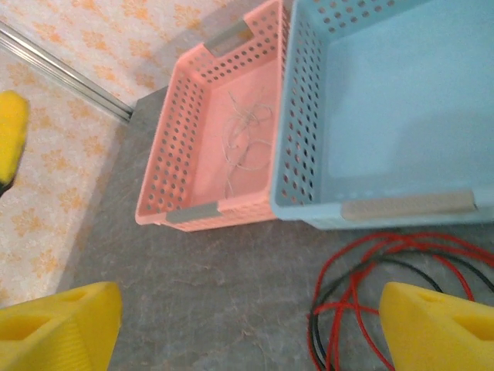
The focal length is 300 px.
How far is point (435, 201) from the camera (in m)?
0.18
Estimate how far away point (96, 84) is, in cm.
73.0
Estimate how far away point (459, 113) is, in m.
0.28
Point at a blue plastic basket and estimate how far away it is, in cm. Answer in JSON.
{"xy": [387, 135], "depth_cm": 31.0}
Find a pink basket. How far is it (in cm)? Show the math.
Pixel: (189, 177)
Edge pixels: (204, 229), (218, 34)
Size in pixels = √((218 - 204)² + (229 - 34)²) = 196 px
Physical size ≈ 29.1 cm
Distance from the camera = focal length × physical size / size in pixels = 300 × 29.1 / 196 = 44.5 cm
